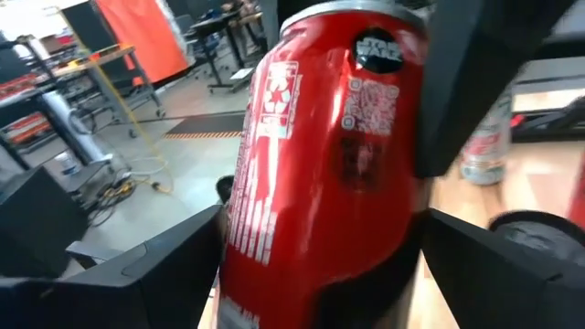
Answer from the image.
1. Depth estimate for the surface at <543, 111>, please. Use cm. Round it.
49 cm
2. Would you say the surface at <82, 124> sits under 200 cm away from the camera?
no
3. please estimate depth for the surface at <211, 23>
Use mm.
3801 mm
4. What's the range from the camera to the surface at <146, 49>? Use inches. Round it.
180 in
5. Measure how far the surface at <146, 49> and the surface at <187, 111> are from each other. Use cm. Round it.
148 cm
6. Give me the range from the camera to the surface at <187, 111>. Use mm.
4006 mm
